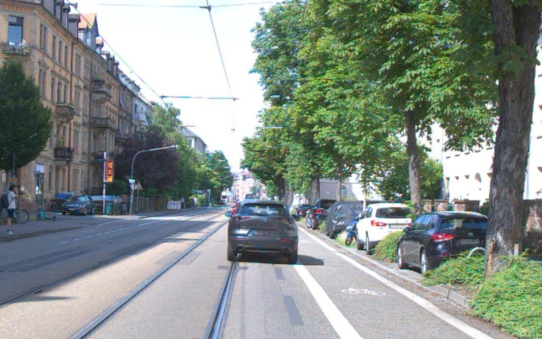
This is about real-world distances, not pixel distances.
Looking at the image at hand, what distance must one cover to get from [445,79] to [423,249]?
4.73 m

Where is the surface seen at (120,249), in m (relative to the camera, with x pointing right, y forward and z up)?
(-4.37, 23.30, -2.21)

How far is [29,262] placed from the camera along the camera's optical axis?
17807mm

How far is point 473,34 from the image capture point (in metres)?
14.3

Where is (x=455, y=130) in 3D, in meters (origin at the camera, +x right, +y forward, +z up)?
(4.81, 21.49, 0.96)

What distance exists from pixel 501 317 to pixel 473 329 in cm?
72

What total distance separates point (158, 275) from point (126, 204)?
5752cm

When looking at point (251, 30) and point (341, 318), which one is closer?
point (341, 318)

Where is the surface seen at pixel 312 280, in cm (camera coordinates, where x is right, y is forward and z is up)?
(81, 1587, -207)

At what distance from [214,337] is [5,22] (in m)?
57.4

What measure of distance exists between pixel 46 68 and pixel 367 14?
48304 mm

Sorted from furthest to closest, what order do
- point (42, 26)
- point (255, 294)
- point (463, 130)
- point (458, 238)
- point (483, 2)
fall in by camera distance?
point (42, 26), point (463, 130), point (458, 238), point (483, 2), point (255, 294)

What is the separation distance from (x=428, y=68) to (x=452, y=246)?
5643 millimetres

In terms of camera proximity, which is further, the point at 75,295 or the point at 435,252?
the point at 435,252

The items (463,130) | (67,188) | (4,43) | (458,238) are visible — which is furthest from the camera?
(67,188)

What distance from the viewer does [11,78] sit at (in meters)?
48.4

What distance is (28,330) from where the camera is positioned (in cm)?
884

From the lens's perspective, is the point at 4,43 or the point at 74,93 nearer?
the point at 4,43

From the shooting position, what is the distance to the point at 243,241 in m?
19.4

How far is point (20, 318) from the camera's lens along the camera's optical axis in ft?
32.2

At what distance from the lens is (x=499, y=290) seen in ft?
39.0

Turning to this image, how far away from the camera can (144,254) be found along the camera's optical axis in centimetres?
2134

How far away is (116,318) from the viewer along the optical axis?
10.0 m
